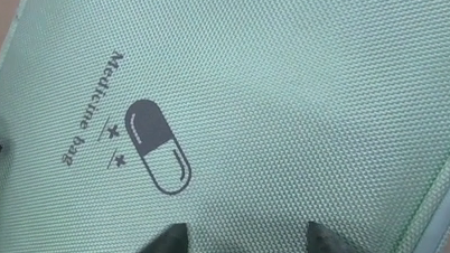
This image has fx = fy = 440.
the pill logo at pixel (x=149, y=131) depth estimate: 171 mm
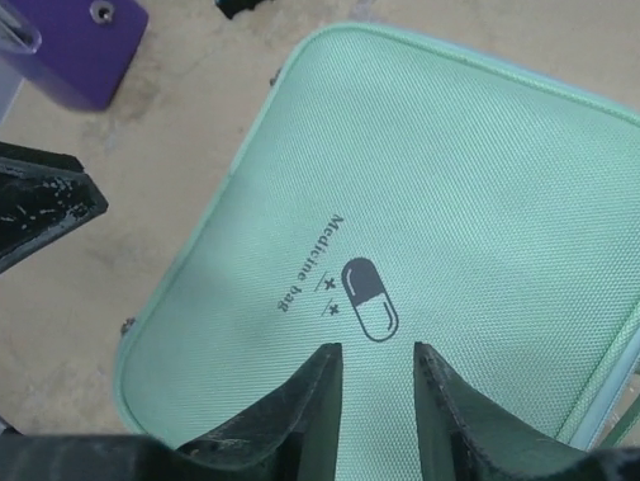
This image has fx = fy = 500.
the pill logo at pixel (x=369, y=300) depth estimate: 219 mm
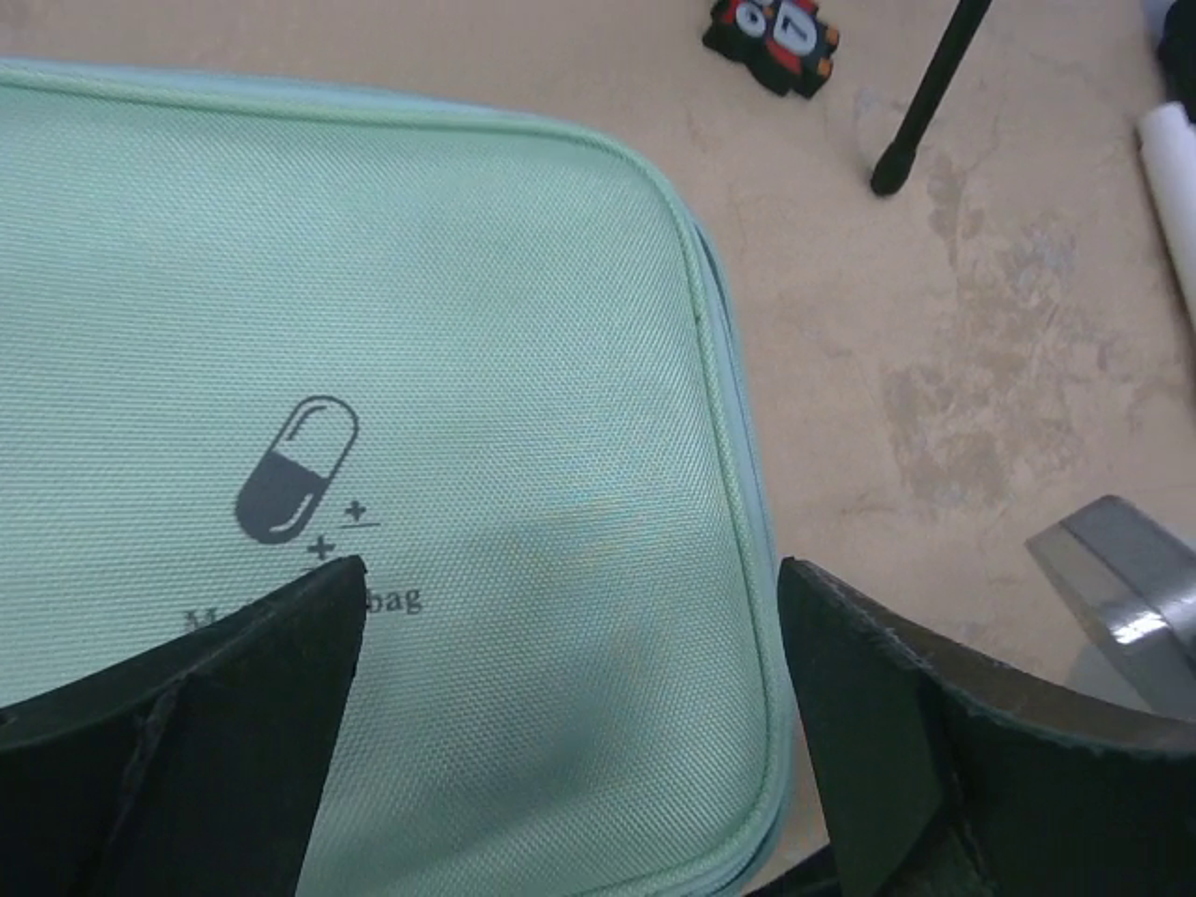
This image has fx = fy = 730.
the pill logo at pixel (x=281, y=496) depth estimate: 165 mm
